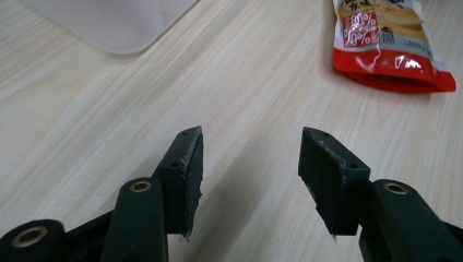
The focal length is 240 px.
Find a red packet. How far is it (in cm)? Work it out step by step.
Pixel: (384, 56)
Edges: (334, 46), (430, 46)
Apparent size = 430 − 334 = 96 px
Real size ≈ 6.8 cm
Depth = focal length × real size / apparent size = 240 × 6.8 / 96 = 17.0 cm
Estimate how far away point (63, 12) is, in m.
0.154
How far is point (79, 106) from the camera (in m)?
0.134
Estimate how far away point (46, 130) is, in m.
0.126
